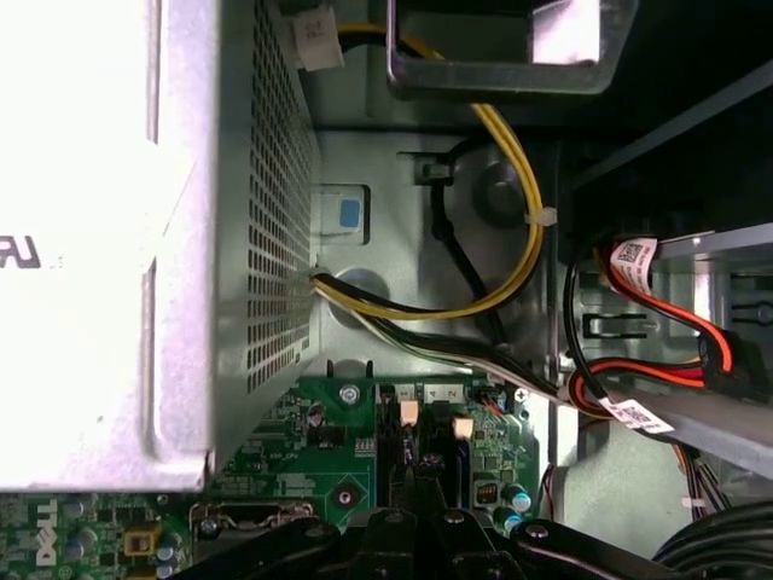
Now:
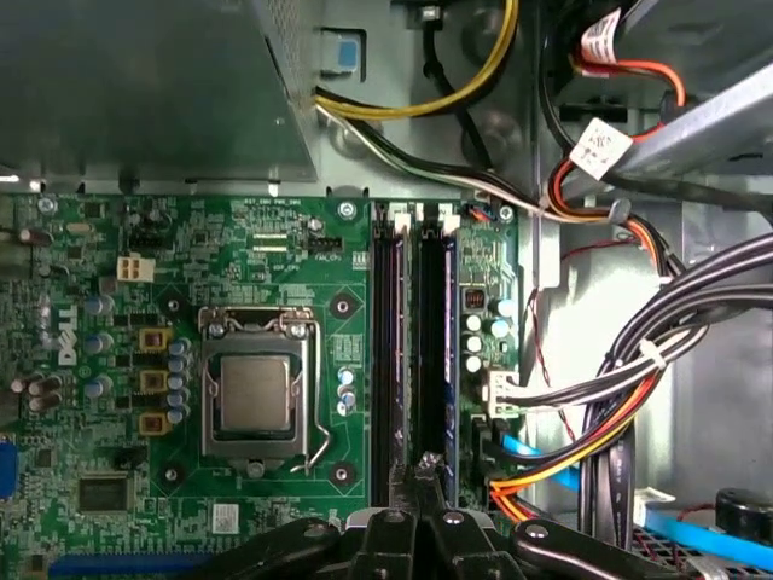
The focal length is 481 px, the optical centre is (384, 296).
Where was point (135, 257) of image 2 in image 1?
hidden
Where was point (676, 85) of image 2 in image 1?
[721, 343]
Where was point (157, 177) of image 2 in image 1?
hidden
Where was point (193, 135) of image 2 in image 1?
hidden
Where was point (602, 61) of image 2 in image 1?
[634, 288]
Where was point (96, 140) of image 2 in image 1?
hidden
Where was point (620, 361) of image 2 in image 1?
out of view
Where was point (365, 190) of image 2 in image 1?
[368, 364]
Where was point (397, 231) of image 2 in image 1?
[404, 422]
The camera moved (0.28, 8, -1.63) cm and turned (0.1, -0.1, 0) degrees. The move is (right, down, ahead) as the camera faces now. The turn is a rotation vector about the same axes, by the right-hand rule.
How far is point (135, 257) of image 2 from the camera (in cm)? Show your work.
Same point in image 1: hidden, so can't triangulate
Depth by eye ≈ 20.9 cm
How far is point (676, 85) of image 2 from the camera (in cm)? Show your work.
Same point in image 1: (721, 343)
Lens distortion: small
Corrected for the turn = (721, 343) rotated by (-0.1, 0.1, 0) degrees = (722, 344)
Parallax in y = 344 − 85 = 259 px
Pixels from centre = 344 − 296 = 48 px
Depth = (focal length × move down − pixels from centre × move ahead) / parallax = (481 × 8 − 48 × (-1.63)) / 259 = (3848 − (-78.24)) / 259 = 3926.24 / 259 = 15.2 cm
